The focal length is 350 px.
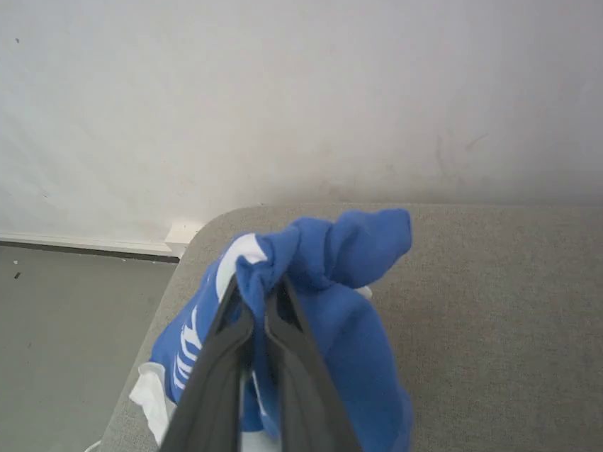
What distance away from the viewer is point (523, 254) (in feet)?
1.118

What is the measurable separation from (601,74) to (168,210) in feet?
2.339

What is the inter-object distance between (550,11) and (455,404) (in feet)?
1.057

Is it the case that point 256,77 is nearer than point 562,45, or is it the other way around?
point 562,45

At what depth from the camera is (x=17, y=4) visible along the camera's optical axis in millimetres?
422

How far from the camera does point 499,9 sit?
1.000 feet

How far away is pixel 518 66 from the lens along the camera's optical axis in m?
0.338

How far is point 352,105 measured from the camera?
16.57 inches

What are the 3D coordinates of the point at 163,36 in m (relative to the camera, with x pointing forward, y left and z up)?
(0.410, 0.166, 0.229)

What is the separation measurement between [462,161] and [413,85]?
0.120 m

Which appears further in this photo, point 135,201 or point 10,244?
point 10,244

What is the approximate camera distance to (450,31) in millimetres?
329

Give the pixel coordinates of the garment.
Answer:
[345,336]

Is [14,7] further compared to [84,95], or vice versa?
[84,95]

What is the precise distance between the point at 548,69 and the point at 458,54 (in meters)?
0.080

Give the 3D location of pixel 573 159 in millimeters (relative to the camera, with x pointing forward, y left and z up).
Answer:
(400, -296, 72)

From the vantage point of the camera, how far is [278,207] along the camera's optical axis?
0.481 metres

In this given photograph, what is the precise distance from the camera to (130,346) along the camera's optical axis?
2.657ft
